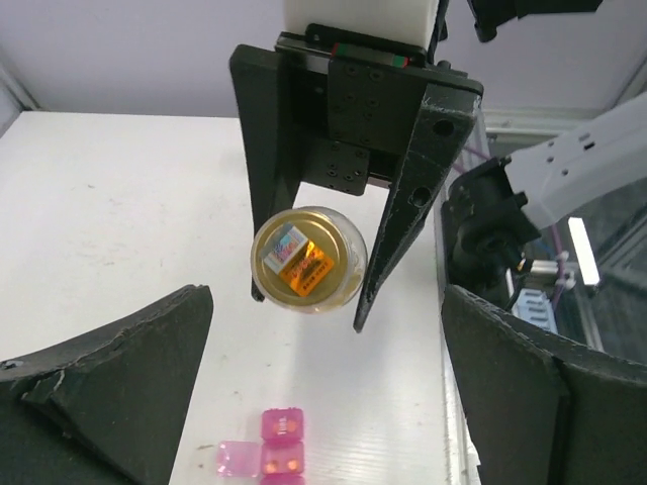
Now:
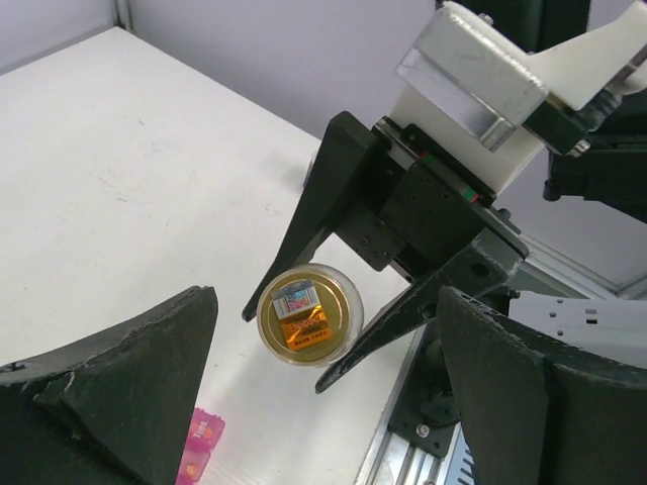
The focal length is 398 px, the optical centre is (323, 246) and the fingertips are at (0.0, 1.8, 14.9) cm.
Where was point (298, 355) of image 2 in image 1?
[312, 297]
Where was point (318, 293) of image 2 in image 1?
[301, 230]
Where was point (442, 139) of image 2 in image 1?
[344, 22]
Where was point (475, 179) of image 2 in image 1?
[396, 44]
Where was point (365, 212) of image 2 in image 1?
[318, 143]
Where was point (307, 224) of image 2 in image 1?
[266, 179]
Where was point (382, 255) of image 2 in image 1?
[355, 176]
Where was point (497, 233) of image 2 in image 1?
[443, 83]
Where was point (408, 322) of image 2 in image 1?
[407, 220]
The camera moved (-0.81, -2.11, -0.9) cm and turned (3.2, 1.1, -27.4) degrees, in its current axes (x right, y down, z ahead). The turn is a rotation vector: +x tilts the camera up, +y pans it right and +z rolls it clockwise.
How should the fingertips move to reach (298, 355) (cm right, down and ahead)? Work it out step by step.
In image 1: (312, 297)
Lens distortion: small
Without the rotation = (312, 297) rotated by (-3.2, -1.1, 27.4) degrees = (277, 306)
Shift in y = 306 - 355 = -49 px
Pixels from centre = 306 - 246 = 60 px
Depth = (focal length · move down - pixels from centre · move ahead) / shift = (398 · (-2.11) - 60 · (-0.9)) / (-49) = (-839.78 - (-54)) / (-49) = -785.78 / (-49) = 16.0 cm
Right of the camera = (x - centre x) · depth / focal length = (298 - 323) · 16.0 / 398 = -1.0 cm
Down from the camera = (y - centre y) · depth / focal length = (355 - 246) · 16.0 / 398 = 4.4 cm
From the fingertips = (right, down, depth) - fingertips = (-1.0, 4.4, 16.0) - (0.0, 1.8, 14.9) = (-1.0, 2.6, 1.1) cm
Would the fingertips close on that exact spot? no
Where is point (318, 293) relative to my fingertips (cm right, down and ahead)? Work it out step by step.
In image 1: (301, 230)
Lens distortion: small
Without the rotation = (301, 230) rotated by (-3.2, -1.1, 27.4) degrees = (298, 241)
Shift in y = 241 - 293 = -52 px
Pixels from centre = 241 - 246 = -5 px
Depth = (focal length · move down - pixels from centre · move ahead) / shift = (398 · (-2.11) - (-5) · (-0.9)) / (-52) = (-839.78 - 4.5) / (-52) = -844.28 / (-52) = 16.2 cm
Right of the camera = (x - centre x) · depth / focal length = (318 - 323) · 16.2 / 398 = -0.2 cm
Down from the camera = (y - centre y) · depth / focal length = (293 - 246) · 16.2 / 398 = 1.9 cm
From the fingertips = (right, down, depth) - fingertips = (-0.2, 1.9, 16.2) - (0.0, 1.8, 14.9) = (-0.2, 0.1, 1.3) cm
Would the fingertips close on that exact spot? maybe
